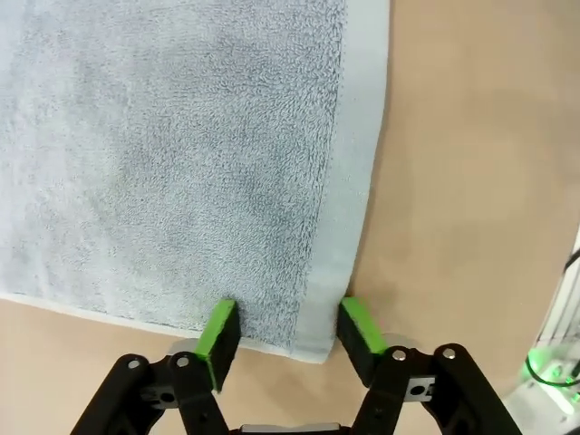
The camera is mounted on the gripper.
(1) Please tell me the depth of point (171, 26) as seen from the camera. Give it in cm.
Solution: 11.3cm
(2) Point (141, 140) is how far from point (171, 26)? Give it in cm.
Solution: 5.0cm
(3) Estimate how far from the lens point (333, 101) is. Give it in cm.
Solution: 12.1cm
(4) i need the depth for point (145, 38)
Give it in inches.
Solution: 4.5in
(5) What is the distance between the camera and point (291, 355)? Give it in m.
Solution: 0.158m
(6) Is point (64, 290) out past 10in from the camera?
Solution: No
